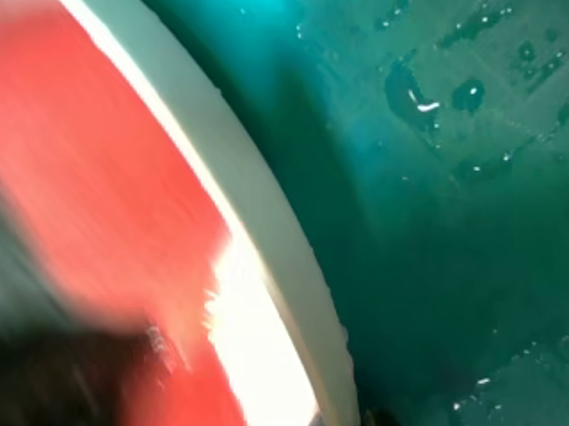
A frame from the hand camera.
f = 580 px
[request] Estimate depth: pixel x=489, y=277. Answer in meters.
[reply] 0.075
[request] i need the depth for pixel x=54, y=242
Answer in meters.
[reply] 0.116
[request] Camera-to-pixel x=553, y=213 range (meters)?
[reply] 0.068
[request] Which of pixel x=260, y=89 and pixel x=13, y=162 is at the greater distance from the camera?
[reply] pixel x=13, y=162
[request] Pick the nearer of pixel x=386, y=160 and pixel x=191, y=205.
[reply] pixel x=386, y=160
[request] Now find how far pixel x=386, y=160 is from pixel x=489, y=277. Answer in meters.
[reply] 0.021
